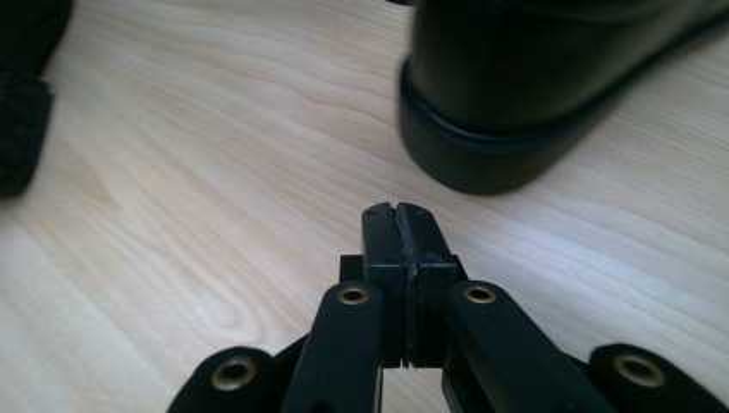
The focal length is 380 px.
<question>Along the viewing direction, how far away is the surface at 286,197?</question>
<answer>18.3 centimetres</answer>
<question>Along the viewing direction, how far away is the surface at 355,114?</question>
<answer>19.6 centimetres</answer>
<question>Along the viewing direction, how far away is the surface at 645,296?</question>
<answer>14.0 centimetres</answer>
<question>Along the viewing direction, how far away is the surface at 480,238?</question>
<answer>15.9 centimetres</answer>
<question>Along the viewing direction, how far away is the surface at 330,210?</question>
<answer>17.7 centimetres</answer>
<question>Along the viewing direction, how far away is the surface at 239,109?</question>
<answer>21.1 centimetres</answer>
